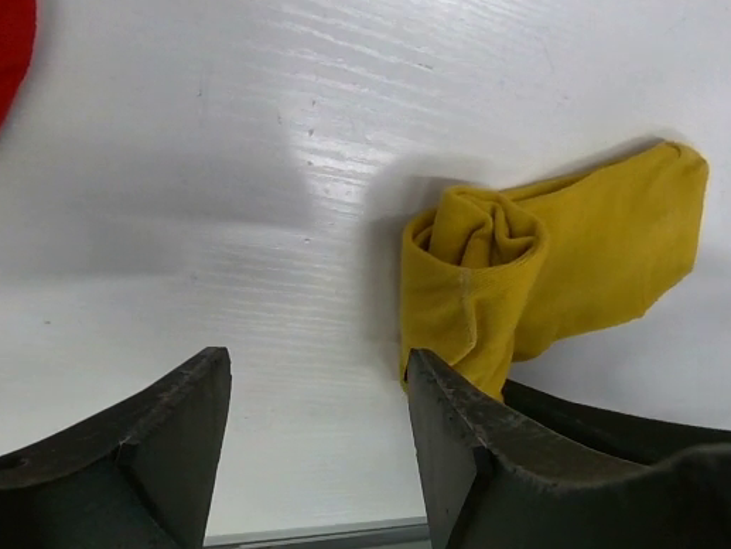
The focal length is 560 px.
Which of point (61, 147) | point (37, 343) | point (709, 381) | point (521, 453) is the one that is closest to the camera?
point (521, 453)

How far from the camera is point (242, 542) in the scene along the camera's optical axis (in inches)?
9.95

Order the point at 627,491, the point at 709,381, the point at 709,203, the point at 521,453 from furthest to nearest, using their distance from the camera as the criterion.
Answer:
the point at 709,381, the point at 709,203, the point at 521,453, the point at 627,491

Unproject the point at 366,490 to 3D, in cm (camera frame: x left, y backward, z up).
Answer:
(-0.1, -26.3, -10.4)

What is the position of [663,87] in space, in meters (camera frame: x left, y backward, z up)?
(-0.103, -0.198, 0.065)

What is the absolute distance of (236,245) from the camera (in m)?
0.170

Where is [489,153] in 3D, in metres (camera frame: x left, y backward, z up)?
(-0.041, -0.186, 0.040)

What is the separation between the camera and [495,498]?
0.070m

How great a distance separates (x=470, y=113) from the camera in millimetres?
176

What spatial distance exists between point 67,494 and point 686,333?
0.304m

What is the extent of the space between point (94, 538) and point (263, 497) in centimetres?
18.5

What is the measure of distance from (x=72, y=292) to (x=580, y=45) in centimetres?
17.2

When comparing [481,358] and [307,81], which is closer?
[307,81]

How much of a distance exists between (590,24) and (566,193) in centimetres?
5.3

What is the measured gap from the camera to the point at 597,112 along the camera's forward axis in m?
0.194

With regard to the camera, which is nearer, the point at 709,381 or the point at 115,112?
the point at 115,112

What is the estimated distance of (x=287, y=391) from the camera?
210 mm

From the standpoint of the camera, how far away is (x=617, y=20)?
177mm

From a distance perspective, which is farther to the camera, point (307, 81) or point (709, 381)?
point (709, 381)

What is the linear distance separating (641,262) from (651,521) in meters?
0.207

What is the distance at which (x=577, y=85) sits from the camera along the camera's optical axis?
0.185 m

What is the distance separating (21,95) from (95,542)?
10.9cm

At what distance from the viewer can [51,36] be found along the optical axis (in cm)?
12.5
